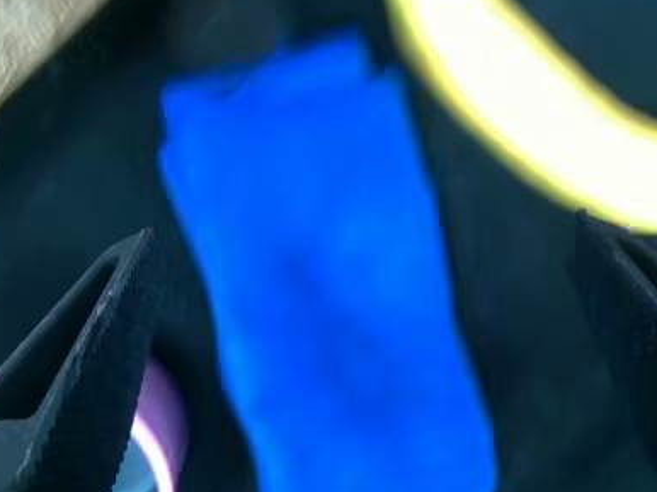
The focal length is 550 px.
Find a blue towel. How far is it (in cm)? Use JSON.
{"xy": [298, 184], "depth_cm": 18.7}
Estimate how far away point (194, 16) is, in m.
0.211
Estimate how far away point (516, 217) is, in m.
0.232
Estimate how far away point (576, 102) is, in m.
0.203
